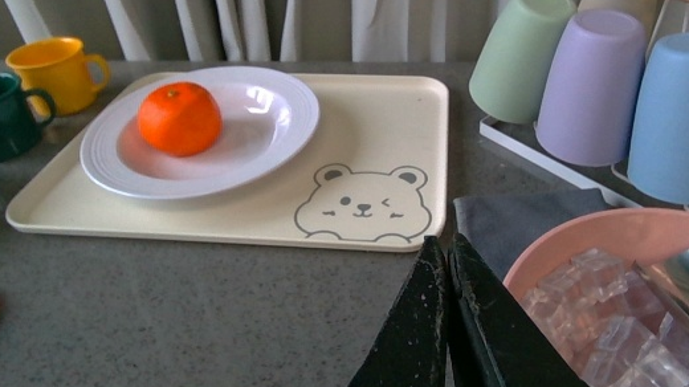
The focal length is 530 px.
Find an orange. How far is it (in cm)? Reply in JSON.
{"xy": [180, 122], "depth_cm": 48.5}
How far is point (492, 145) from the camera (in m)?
0.524
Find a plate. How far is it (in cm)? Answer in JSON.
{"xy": [268, 109], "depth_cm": 55.8}
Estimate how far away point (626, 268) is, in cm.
29.1
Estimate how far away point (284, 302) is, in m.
0.372
